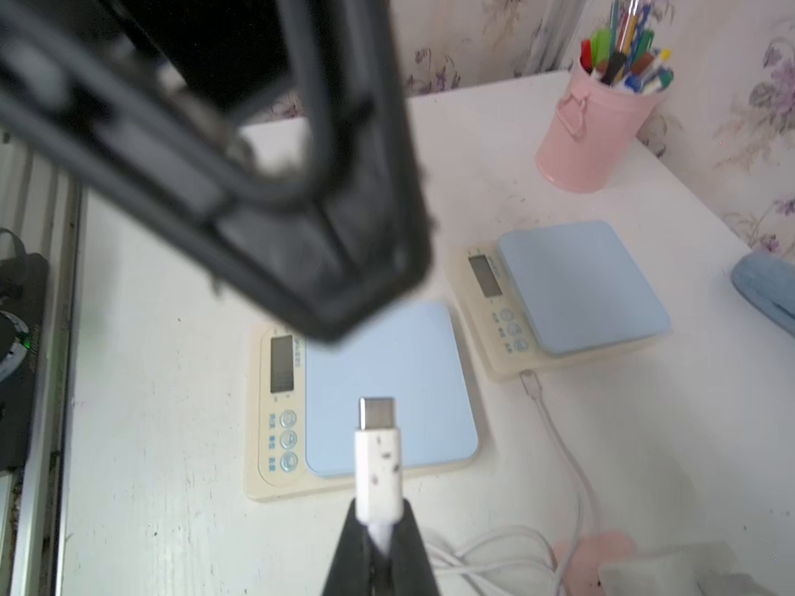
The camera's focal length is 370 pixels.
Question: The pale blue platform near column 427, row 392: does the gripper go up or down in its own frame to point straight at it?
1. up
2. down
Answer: 2

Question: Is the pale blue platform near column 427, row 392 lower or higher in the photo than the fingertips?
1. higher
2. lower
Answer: 1

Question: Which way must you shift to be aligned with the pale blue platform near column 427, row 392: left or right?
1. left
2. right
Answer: 2

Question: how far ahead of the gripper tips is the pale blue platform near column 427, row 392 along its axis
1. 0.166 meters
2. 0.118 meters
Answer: 1

